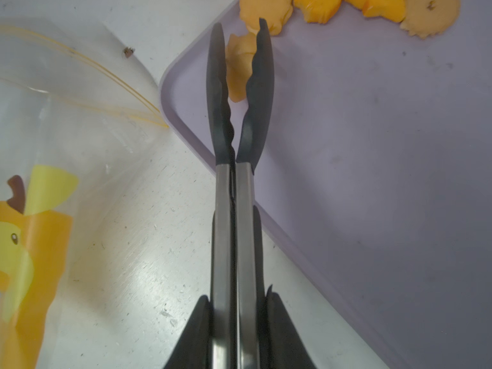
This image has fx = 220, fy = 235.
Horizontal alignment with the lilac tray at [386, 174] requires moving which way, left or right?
right
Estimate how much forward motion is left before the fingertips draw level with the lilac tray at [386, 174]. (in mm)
roughly 86 mm
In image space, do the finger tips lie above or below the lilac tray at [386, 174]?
below
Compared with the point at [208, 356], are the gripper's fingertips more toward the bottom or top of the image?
top
